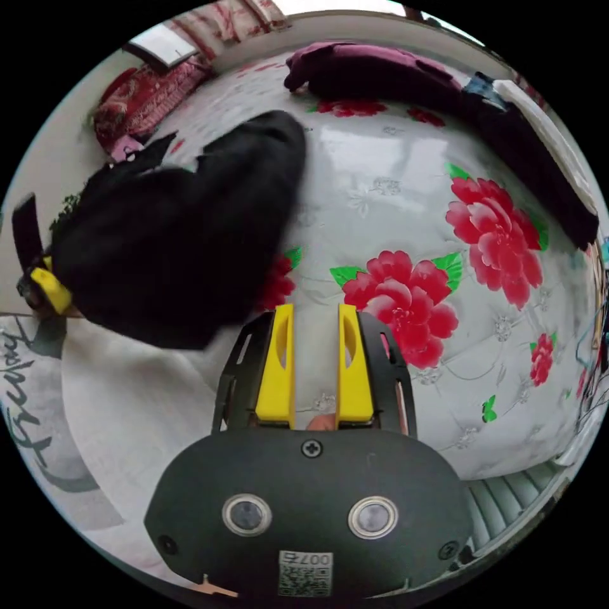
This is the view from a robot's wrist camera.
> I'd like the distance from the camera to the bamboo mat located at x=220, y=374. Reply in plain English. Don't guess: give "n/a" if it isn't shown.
n/a
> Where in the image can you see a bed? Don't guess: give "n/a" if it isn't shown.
x=380, y=177
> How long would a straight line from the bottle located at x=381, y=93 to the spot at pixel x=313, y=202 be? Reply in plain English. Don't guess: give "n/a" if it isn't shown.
n/a
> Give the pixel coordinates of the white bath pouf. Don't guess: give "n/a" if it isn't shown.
n/a
